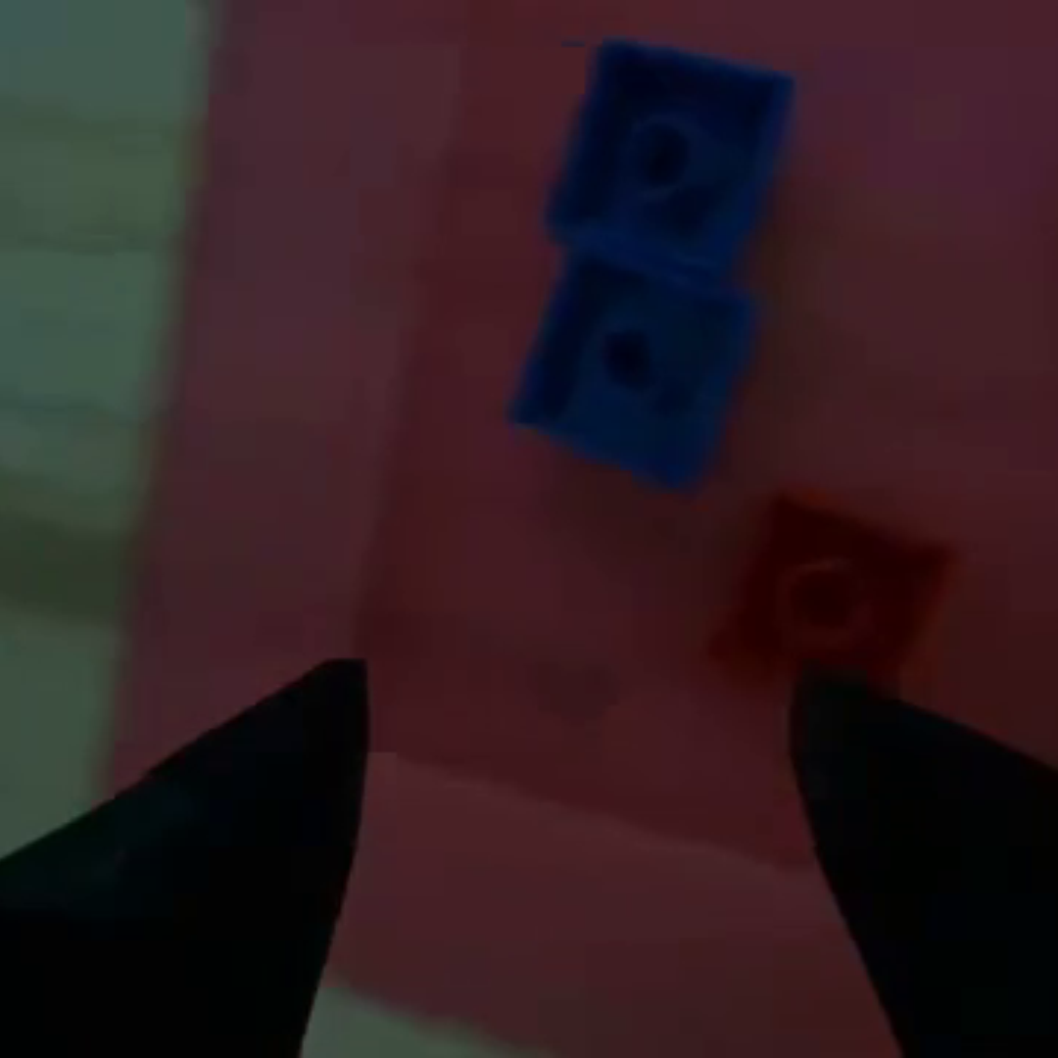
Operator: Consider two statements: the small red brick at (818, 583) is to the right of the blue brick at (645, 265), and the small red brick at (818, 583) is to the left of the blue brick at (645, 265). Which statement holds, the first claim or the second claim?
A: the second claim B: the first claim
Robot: B
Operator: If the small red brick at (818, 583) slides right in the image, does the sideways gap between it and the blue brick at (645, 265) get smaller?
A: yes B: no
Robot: B
